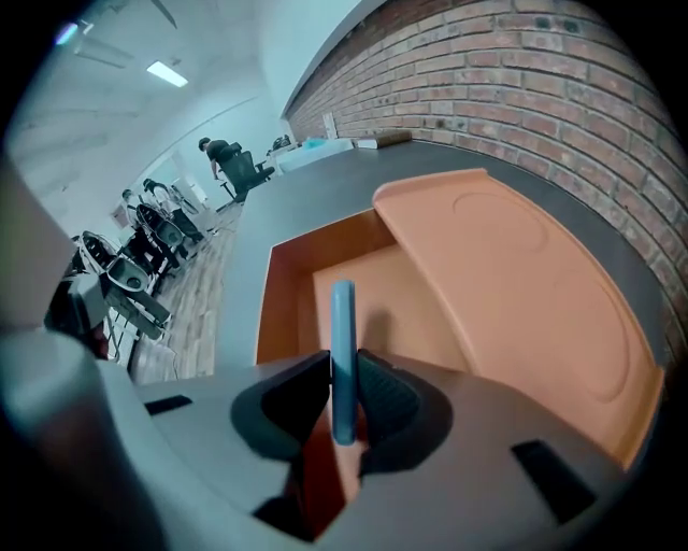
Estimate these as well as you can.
[INFO] farther target (point (247, 191), point (400, 264)): Point (247, 191)
[INFO] depth at point (462, 212): 0.101 m
[INFO] range delta point (214, 313) minus point (306, 244): 1.088 m
[INFO] depth to the box at pixel (282, 283): 0.154 m
[INFO] camera depth of point (376, 178): 0.353 m
